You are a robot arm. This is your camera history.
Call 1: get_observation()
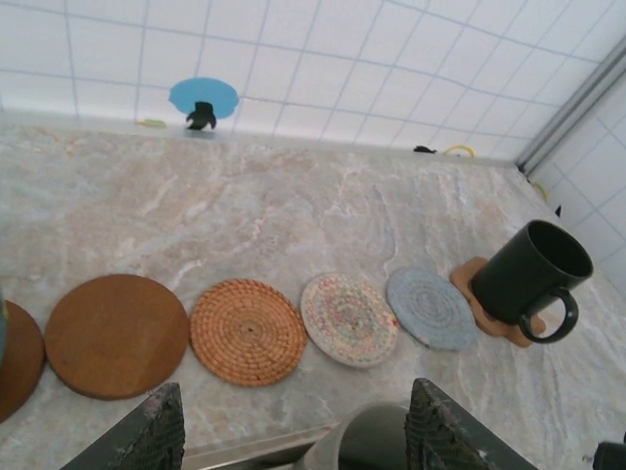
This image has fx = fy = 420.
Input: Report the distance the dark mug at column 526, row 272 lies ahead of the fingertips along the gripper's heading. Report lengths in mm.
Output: 314
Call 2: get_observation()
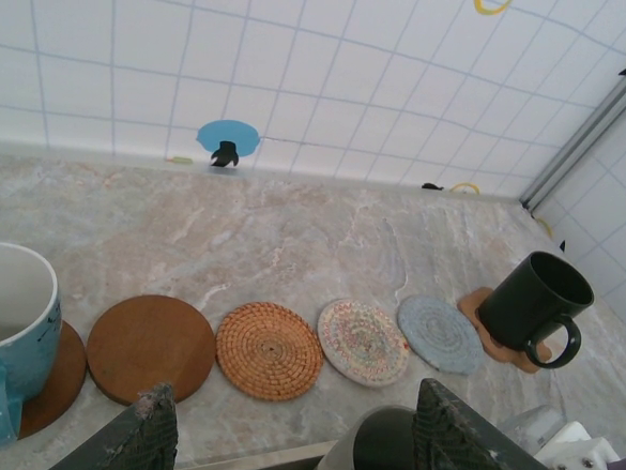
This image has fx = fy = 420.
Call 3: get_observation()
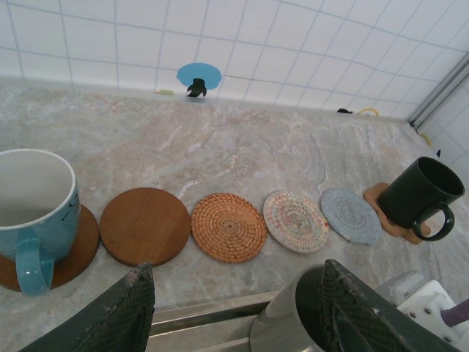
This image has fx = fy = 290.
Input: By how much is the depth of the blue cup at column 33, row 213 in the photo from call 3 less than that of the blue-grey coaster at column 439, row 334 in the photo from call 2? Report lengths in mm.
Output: 195
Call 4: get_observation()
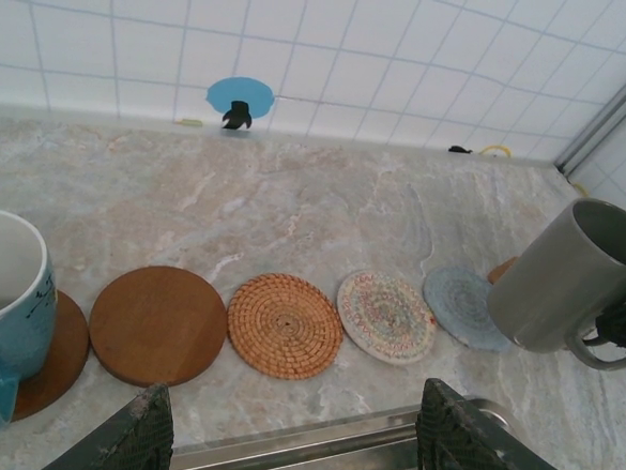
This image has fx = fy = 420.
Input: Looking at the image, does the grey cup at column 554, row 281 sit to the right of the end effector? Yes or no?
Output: Yes.
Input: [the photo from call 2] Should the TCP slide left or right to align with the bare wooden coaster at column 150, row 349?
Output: left
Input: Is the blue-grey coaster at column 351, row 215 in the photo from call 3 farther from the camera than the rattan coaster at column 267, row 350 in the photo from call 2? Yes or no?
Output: Yes.
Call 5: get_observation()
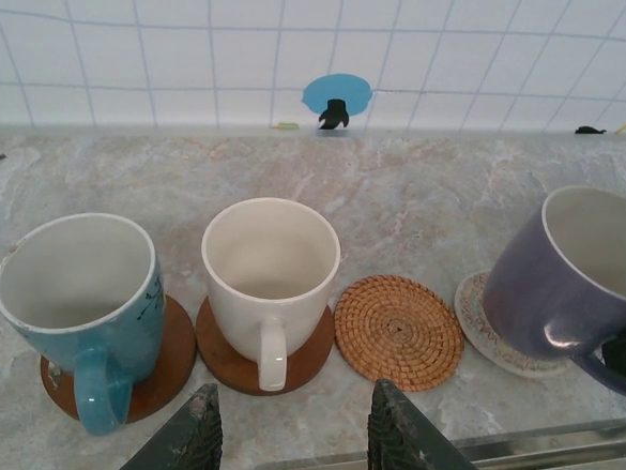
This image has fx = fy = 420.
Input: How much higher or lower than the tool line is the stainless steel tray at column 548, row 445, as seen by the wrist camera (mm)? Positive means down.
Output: +178
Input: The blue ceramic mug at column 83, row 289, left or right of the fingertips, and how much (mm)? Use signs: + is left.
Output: +139
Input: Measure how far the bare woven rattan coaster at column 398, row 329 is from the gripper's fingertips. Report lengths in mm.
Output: 267
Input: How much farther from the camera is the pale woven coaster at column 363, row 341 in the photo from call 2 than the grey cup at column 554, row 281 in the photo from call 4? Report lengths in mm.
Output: 131
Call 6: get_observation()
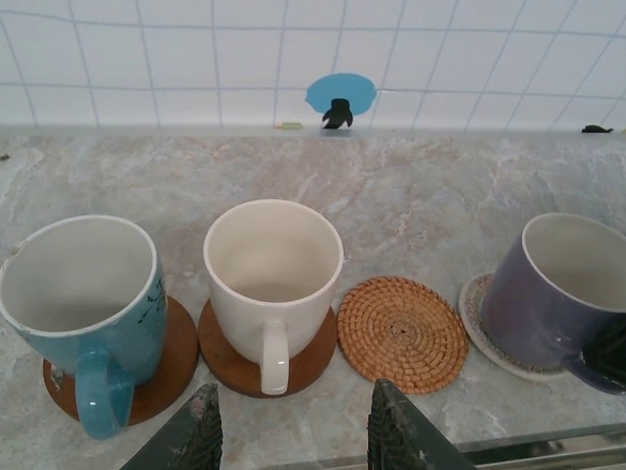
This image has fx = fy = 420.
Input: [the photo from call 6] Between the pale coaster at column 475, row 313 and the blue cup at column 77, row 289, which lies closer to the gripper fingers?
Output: blue cup
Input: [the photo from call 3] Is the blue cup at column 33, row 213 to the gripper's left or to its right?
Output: left
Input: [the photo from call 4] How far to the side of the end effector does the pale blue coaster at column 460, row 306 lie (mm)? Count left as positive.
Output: -182
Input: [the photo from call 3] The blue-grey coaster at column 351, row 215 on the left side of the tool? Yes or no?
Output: No.
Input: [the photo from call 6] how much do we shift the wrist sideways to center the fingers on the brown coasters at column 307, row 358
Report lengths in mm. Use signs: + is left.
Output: -11
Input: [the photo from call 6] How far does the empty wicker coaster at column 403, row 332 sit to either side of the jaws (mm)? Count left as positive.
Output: -90
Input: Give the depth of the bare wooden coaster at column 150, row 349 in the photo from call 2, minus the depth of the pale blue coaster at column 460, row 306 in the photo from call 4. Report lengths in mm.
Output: -88
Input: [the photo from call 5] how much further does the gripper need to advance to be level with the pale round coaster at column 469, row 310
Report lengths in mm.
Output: 229
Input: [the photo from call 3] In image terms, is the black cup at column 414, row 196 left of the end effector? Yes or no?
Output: No.
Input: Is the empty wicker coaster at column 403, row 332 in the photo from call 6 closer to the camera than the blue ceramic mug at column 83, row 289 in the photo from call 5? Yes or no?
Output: No.
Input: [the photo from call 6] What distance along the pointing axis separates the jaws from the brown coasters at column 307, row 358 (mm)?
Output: 175
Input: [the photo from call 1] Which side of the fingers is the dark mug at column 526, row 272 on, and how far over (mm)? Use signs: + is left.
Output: -247
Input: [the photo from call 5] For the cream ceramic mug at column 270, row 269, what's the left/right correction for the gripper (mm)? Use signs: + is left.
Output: +17
